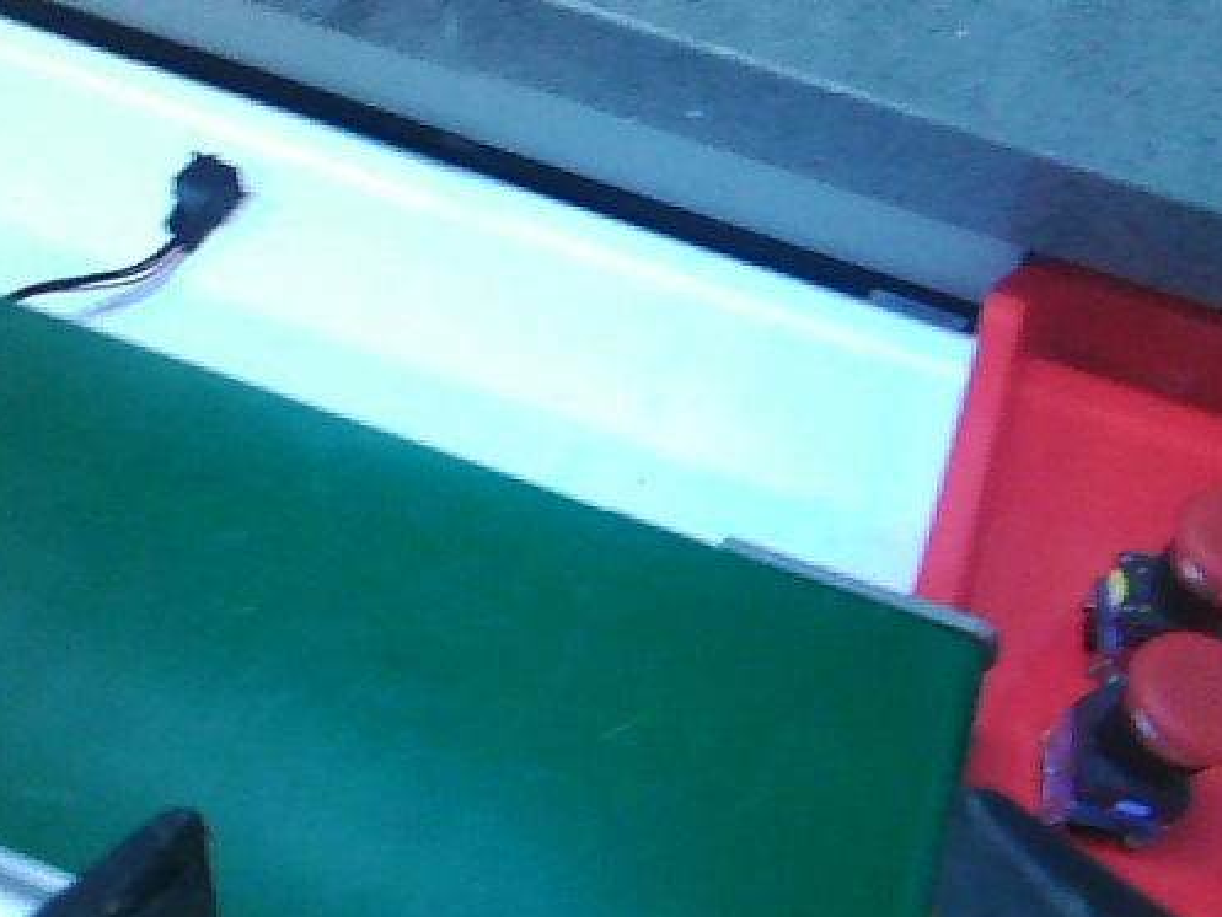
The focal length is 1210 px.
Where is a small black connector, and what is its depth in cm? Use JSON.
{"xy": [210, 195], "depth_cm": 46.6}
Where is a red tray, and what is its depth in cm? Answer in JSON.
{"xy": [1115, 399], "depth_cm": 45.8}
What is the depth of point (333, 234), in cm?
47.6
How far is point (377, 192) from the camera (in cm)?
48.8
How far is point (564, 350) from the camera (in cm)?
45.6
